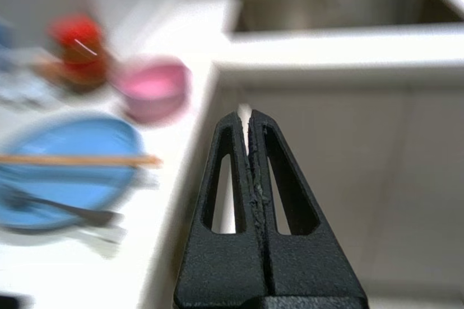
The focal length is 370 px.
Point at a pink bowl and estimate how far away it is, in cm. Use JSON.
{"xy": [148, 75], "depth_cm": 62.4}
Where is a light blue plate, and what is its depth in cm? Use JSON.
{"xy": [86, 187], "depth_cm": 45.7}
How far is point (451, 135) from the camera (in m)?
0.726
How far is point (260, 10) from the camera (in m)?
1.128
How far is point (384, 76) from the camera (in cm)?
63.9
